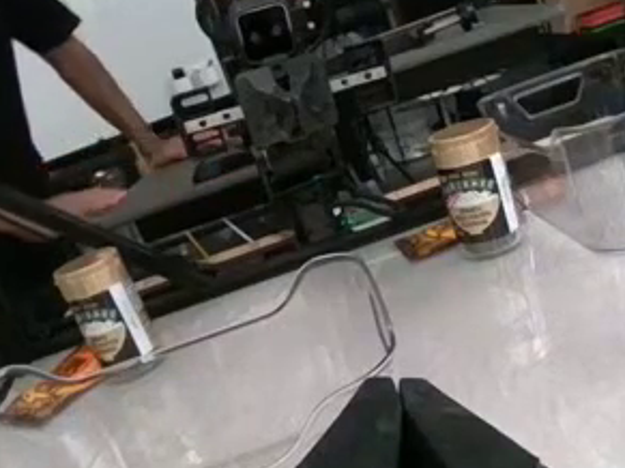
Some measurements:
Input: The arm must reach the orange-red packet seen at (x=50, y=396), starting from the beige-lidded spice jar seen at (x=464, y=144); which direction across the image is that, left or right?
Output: left
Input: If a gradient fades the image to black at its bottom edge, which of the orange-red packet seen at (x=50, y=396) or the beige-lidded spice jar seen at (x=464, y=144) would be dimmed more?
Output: the orange-red packet
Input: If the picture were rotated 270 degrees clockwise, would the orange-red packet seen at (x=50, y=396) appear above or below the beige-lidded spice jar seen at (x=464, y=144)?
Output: below
